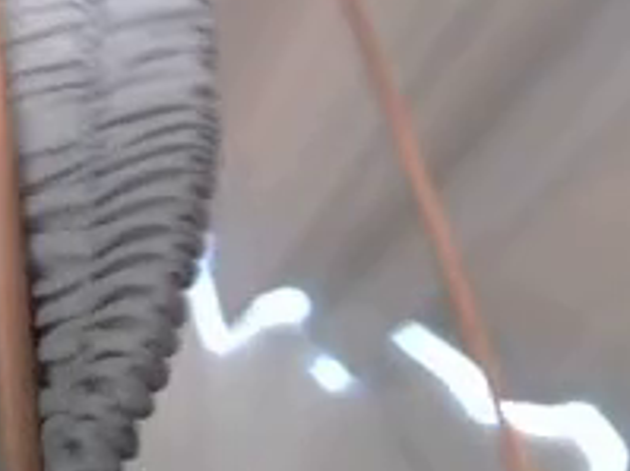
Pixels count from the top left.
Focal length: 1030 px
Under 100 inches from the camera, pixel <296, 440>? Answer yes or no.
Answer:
Yes
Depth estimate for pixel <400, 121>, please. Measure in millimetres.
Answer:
981 millimetres
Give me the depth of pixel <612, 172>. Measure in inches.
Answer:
38.6 inches
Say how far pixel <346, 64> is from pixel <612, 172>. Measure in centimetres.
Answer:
26.8 centimetres
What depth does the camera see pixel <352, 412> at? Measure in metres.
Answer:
1.296 metres
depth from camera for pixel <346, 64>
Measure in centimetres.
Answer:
95.0 centimetres
